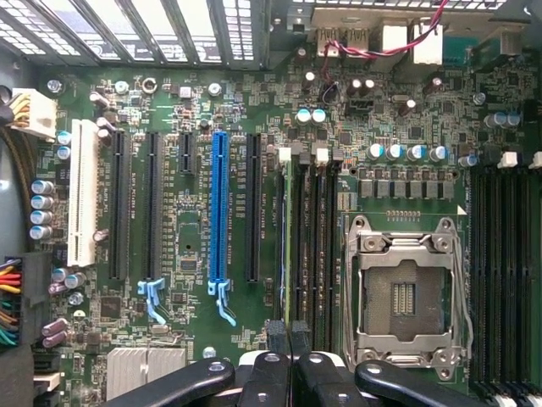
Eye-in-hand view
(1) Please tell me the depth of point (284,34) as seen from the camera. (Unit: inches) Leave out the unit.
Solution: 7.8
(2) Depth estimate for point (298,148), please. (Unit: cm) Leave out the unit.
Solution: 20.9
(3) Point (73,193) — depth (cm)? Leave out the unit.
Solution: 19.4
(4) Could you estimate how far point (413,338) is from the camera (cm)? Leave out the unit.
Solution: 20.9
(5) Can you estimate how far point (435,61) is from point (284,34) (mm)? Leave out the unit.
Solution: 89
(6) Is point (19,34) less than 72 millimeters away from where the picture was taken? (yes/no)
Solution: no
